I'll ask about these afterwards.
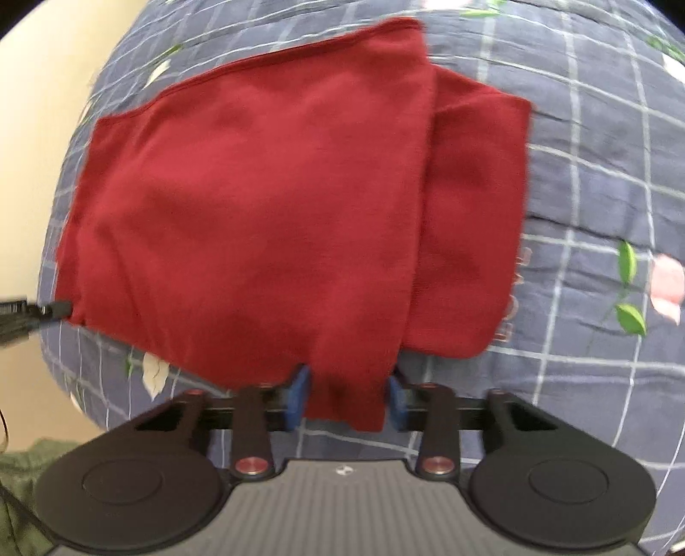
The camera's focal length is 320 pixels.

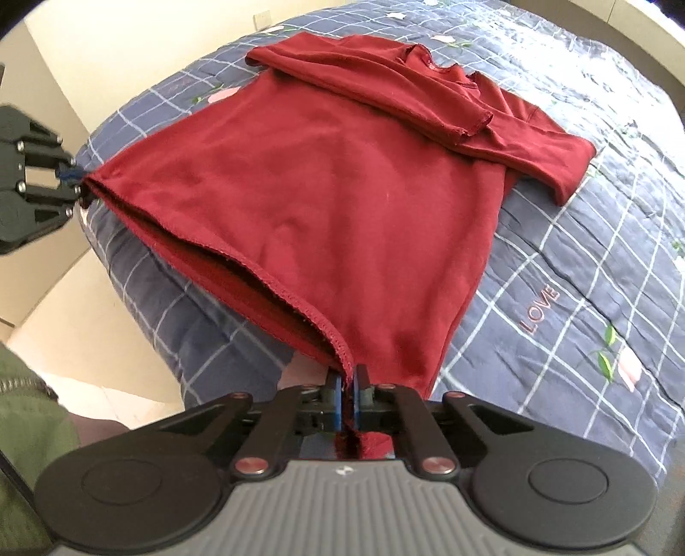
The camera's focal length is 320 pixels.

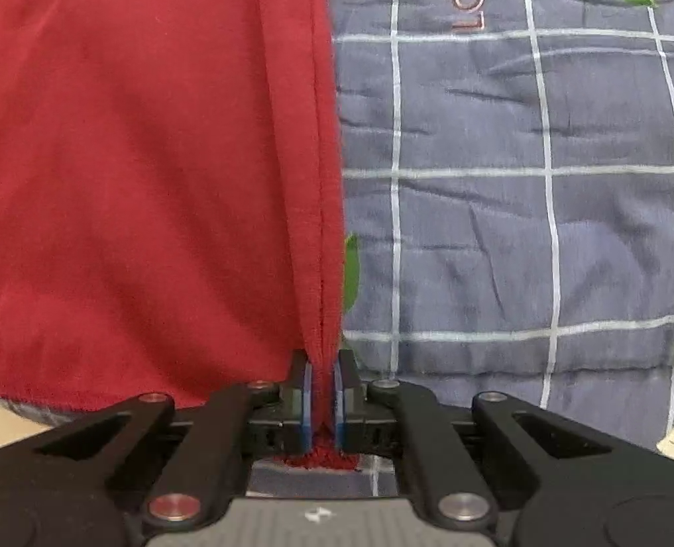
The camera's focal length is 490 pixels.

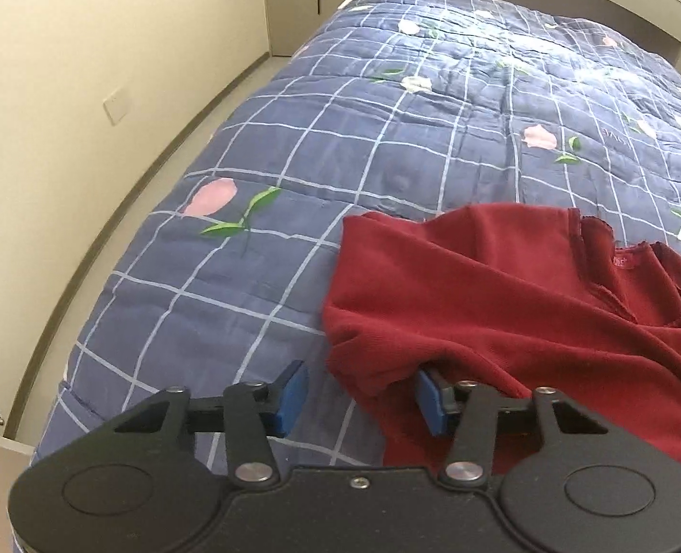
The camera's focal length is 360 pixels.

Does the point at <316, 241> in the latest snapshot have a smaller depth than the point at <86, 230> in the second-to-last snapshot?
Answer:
no
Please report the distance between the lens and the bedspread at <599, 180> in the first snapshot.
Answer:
about 14.3 cm
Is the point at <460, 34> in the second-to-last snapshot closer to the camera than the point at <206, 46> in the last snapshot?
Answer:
yes
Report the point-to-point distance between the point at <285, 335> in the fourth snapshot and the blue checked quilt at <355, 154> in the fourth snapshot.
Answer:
about 18.1 cm
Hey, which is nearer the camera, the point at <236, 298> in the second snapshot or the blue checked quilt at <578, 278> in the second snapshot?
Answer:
the point at <236, 298> in the second snapshot
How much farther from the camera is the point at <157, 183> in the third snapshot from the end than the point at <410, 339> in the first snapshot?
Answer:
10.3 cm
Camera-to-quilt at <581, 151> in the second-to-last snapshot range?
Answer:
about 19.5 cm
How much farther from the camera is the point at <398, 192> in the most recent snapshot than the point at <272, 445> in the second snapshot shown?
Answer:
22.2 cm
